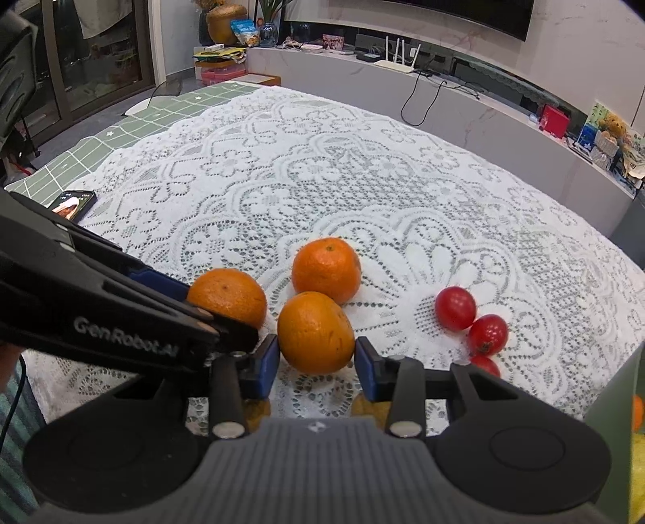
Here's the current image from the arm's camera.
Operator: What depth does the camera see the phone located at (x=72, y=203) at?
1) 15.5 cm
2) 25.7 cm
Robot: 2)
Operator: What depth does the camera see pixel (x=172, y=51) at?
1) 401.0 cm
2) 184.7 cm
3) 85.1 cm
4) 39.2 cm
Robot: 2)
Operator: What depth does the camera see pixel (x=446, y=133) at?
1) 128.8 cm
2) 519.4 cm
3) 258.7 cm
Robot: 1)
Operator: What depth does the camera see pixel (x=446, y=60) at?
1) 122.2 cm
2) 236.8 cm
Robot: 1)
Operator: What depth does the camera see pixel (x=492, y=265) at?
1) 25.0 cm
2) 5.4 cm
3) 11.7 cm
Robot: 1)
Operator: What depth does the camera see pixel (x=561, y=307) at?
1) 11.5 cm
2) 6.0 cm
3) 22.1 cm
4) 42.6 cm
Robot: 3)
